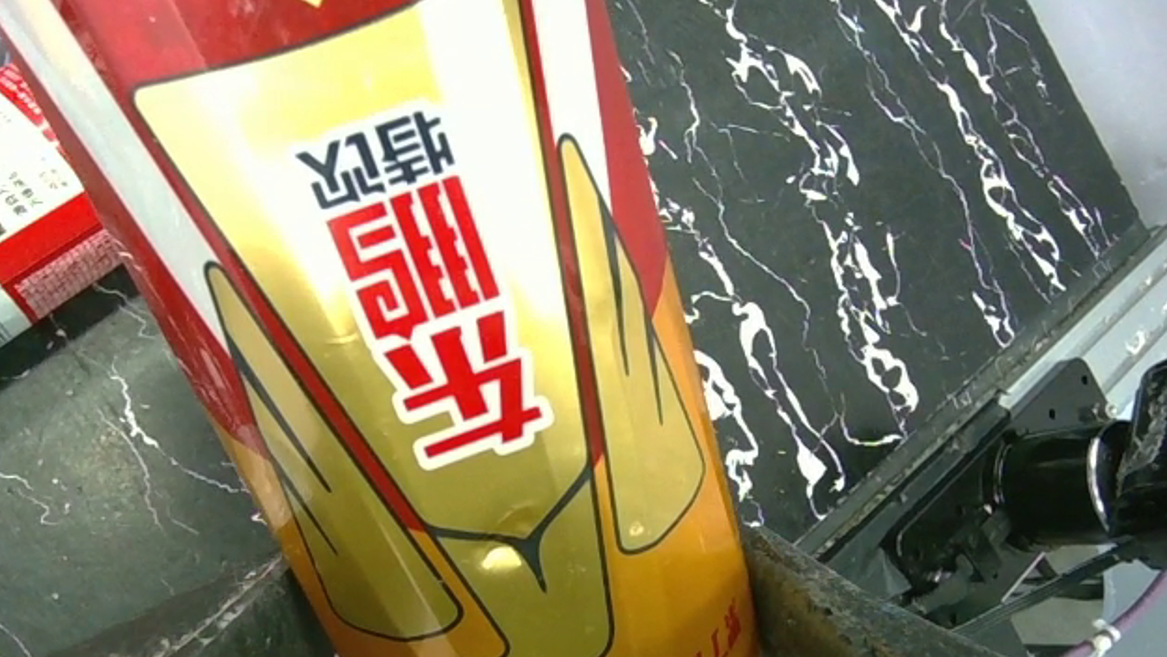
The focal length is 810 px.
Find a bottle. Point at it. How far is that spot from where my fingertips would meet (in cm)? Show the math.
Where the fingertips would meet: at (540, 542), depth ≈ 14.9 cm
Bottle: at (353, 152), depth ≈ 7.6 cm
Ahead = object depth − fingertip depth = 7.6 − 14.9 = -7.3 cm
Right of the fingertips ≈ -1.7 cm
Down from the fingertips ≈ -4.6 cm
Distance = √(ahead² + right² + down²) = √((-7.3)² + (-1.7)² + (-4.6)²) = 8.8 cm
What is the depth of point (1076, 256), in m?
0.509
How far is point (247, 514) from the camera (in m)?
0.290
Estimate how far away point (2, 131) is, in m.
0.219
